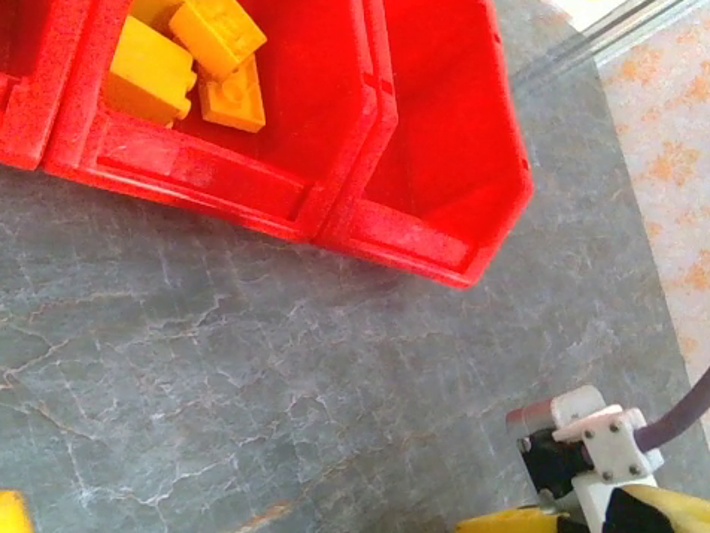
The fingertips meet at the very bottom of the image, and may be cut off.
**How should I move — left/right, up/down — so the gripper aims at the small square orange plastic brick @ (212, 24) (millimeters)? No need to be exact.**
45 to the left, 70 up

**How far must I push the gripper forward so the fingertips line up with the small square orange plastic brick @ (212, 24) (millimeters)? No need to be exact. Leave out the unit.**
209

